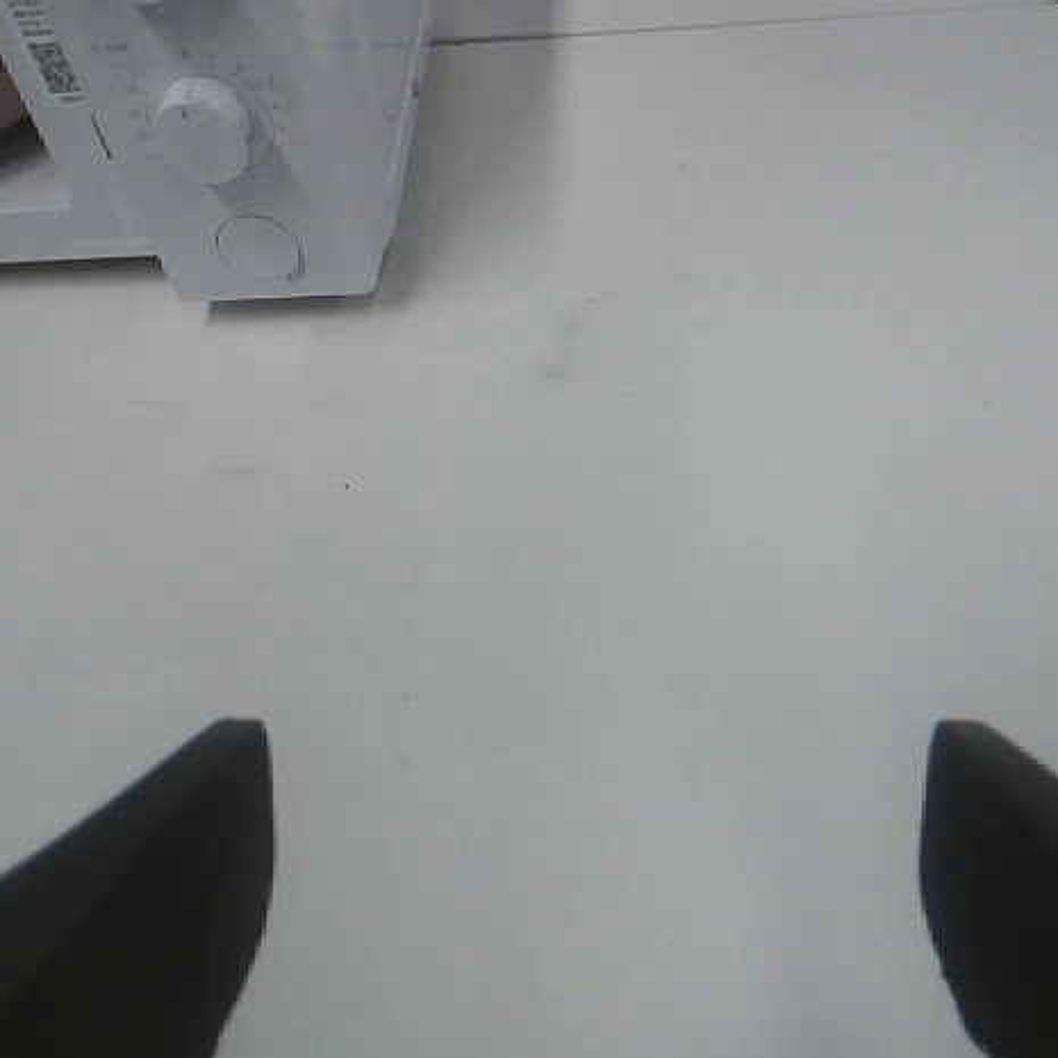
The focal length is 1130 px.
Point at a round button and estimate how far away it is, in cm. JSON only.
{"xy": [203, 126], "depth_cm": 43.3}
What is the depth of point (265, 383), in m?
0.508
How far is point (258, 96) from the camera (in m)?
0.442
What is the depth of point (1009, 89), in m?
0.618
